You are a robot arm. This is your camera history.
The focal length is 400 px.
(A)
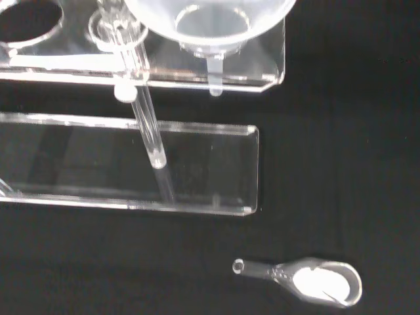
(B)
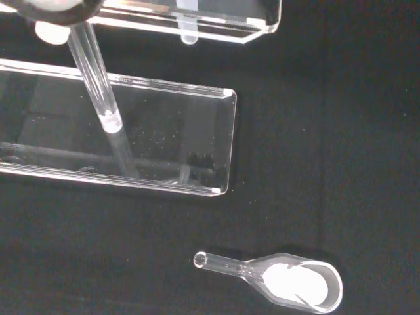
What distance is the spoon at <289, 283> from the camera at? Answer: 28.7 cm
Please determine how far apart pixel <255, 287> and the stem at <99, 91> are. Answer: 17.6 cm
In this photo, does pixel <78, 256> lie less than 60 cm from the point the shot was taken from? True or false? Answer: True
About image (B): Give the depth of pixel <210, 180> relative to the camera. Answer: 32.1 cm
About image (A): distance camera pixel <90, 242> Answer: 36.6 cm
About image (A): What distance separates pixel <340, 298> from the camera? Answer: 33.2 cm
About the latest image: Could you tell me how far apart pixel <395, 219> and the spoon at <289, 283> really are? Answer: 10.5 cm
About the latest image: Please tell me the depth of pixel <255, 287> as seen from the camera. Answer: 28.9 cm
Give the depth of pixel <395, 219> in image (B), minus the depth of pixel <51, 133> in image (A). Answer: -10.3 cm
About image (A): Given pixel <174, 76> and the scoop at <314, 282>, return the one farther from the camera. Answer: The scoop at <314, 282>
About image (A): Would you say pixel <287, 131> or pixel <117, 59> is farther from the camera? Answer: Pixel <287, 131>
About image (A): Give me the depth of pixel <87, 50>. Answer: 23.3 cm
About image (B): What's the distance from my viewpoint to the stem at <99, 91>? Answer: 27.1 cm
